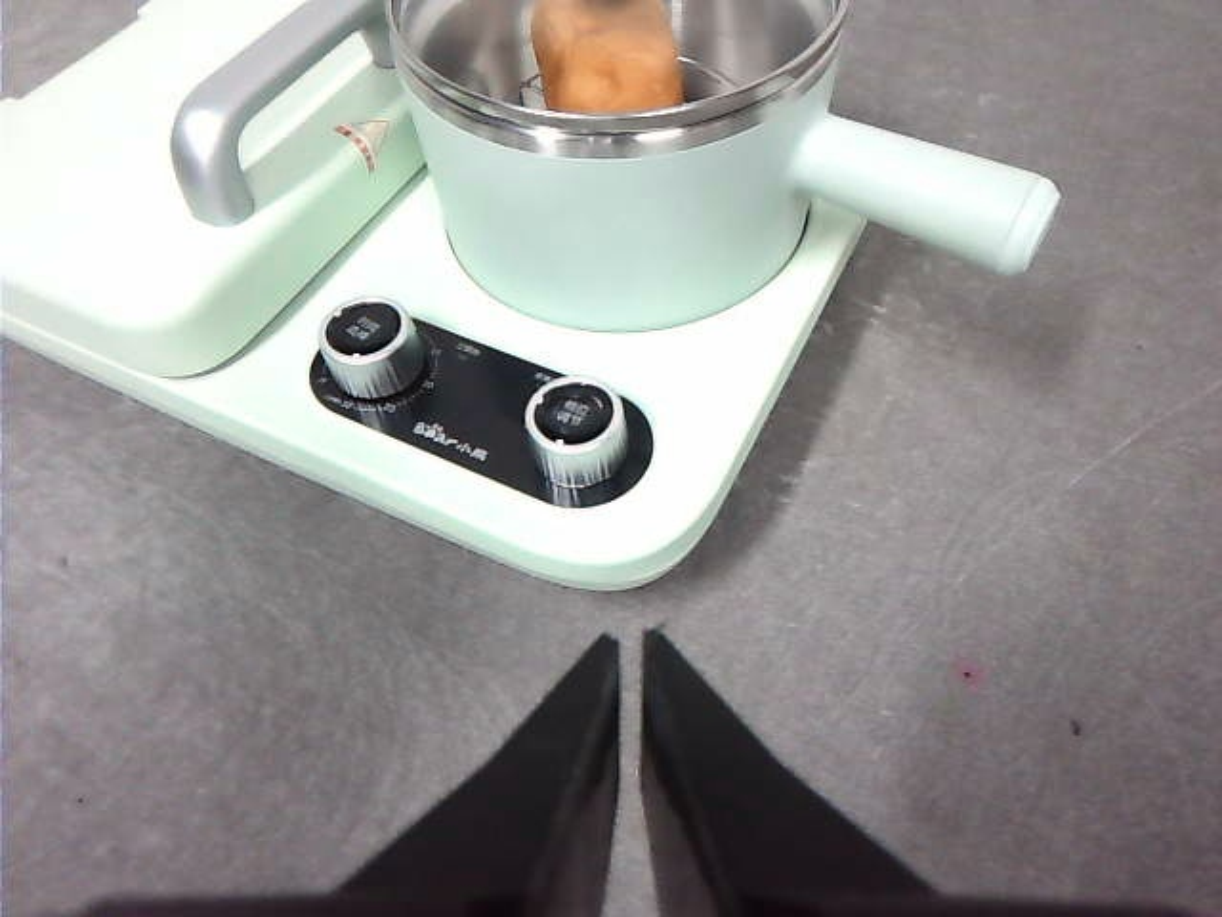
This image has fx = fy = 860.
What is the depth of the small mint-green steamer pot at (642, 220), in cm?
28.8
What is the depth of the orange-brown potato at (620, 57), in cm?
31.6
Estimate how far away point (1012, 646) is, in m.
0.309
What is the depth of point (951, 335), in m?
0.392
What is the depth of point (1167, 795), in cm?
27.9
